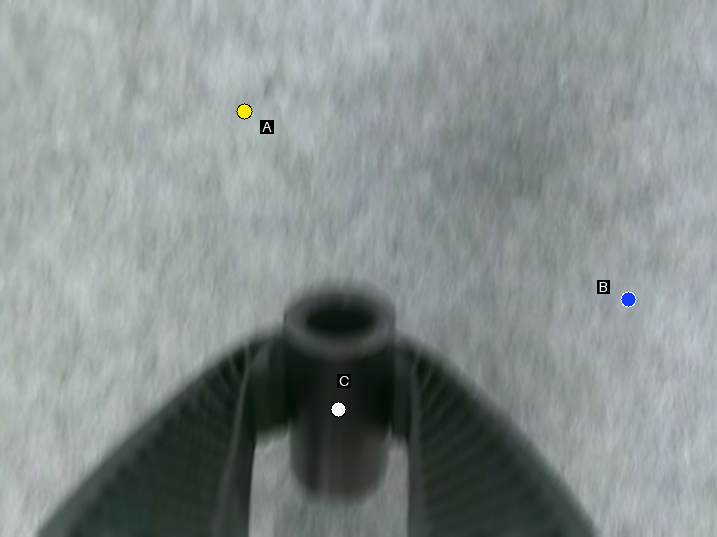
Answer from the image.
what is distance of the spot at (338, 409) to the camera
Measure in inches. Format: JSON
{"estimate_in": 4.8}
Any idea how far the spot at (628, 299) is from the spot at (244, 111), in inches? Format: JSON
{"estimate_in": 6.8}
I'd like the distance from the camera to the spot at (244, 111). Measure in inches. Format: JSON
{"estimate_in": 10.5}
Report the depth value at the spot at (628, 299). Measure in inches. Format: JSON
{"estimate_in": 10.7}
